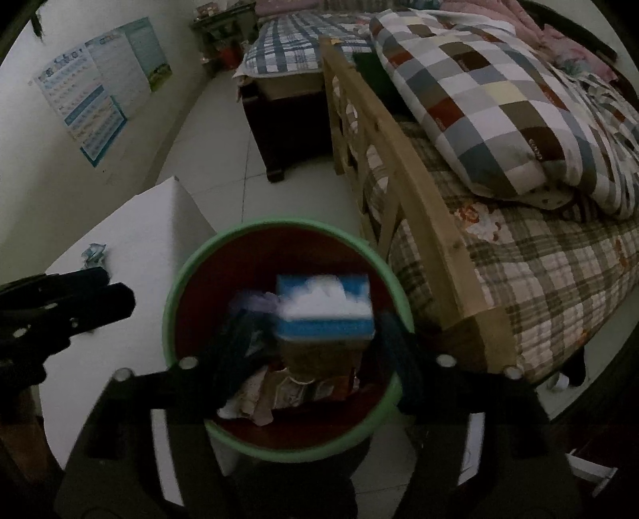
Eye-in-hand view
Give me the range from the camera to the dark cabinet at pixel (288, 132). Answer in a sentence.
Measured from the camera, the dark cabinet at pixel (288, 132) is 805 mm away.

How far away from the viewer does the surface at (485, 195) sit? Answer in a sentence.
The distance from the camera to the surface at (485, 195) is 288 mm.

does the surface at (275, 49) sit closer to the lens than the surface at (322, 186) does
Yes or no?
Yes

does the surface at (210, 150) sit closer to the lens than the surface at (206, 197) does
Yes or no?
No

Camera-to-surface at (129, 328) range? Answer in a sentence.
The z-distance from the camera to the surface at (129, 328) is 249 mm.

